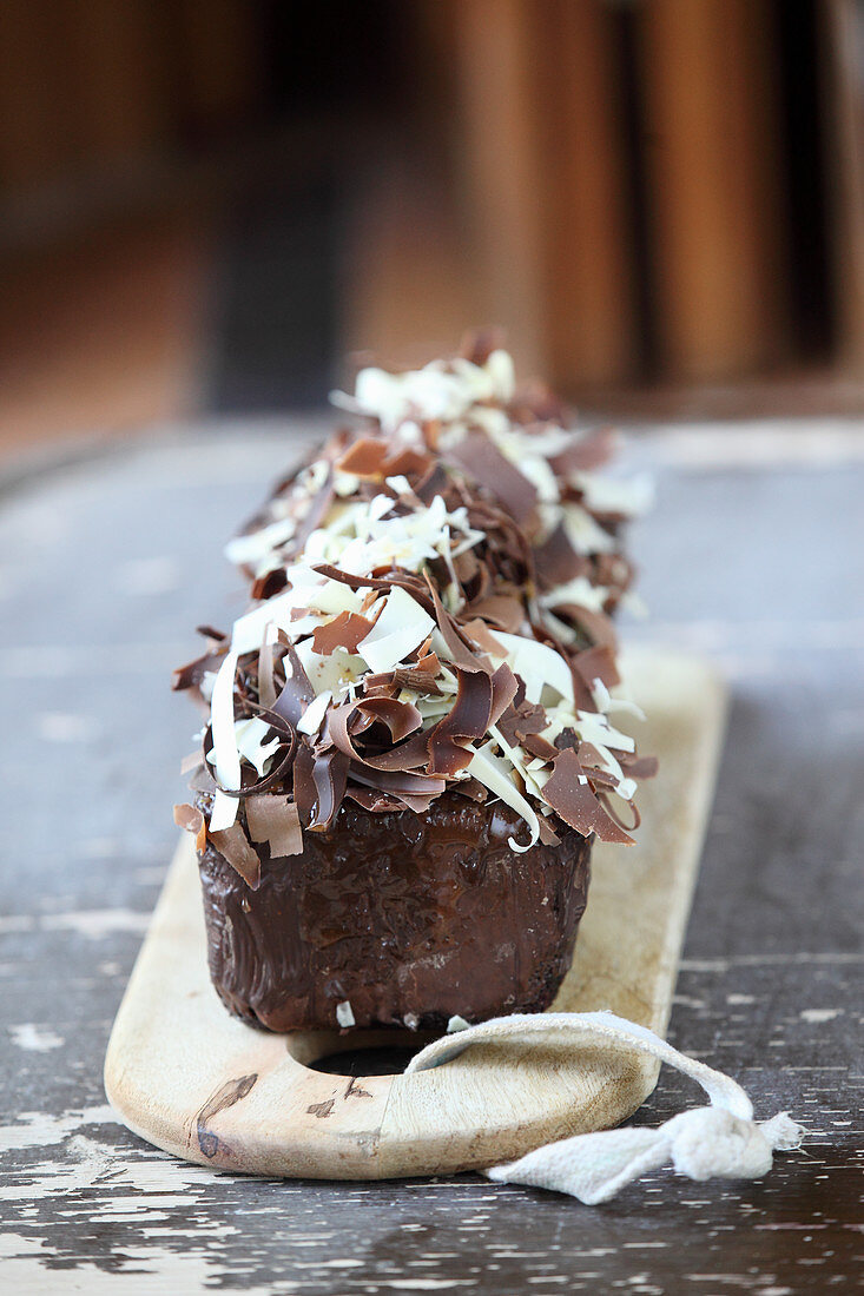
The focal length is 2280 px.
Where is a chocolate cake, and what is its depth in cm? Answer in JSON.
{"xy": [414, 711], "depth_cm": 55.1}
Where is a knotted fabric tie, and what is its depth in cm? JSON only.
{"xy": [628, 1149], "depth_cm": 51.1}
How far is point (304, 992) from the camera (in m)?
0.56
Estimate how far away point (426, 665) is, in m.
0.56
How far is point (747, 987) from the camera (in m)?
0.61
